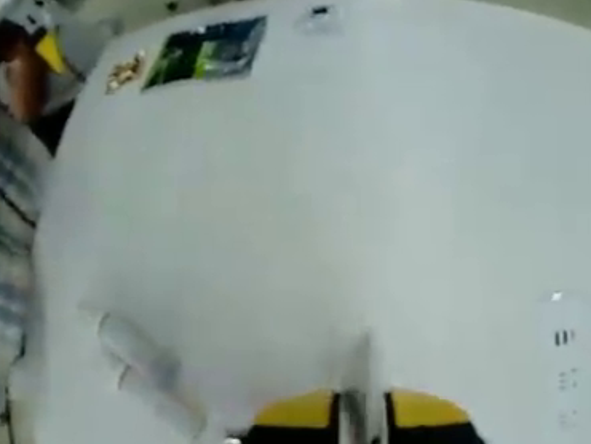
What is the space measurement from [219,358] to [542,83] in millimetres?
465

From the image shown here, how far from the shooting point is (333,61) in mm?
348

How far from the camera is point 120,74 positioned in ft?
1.333

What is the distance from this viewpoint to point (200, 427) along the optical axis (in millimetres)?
223

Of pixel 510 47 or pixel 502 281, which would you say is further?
pixel 510 47

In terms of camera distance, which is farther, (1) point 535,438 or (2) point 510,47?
(2) point 510,47

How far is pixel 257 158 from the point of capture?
1.032ft

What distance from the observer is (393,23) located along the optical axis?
0.363 metres

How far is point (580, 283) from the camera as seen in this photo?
0.731ft

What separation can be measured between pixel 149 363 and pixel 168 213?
140 millimetres

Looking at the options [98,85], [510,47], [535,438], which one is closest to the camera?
[535,438]

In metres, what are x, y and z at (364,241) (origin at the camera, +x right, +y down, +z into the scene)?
(0.057, 0.016, 0.271)

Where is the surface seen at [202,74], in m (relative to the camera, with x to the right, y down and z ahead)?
(-0.120, -0.178, 0.370)

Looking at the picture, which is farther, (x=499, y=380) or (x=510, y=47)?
(x=510, y=47)

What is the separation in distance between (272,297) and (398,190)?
0.142 m

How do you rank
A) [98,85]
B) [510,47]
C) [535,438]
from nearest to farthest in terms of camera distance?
[535,438] < [510,47] < [98,85]

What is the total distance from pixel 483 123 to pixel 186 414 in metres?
0.386

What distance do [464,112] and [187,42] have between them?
367 mm

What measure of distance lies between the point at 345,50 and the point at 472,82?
15.0cm

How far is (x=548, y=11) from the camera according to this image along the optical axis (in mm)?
1302

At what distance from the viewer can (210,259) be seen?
11.31 inches

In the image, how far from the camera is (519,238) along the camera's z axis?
249mm

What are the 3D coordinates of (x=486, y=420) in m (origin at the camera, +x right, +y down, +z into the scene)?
(0.147, 0.162, 0.202)
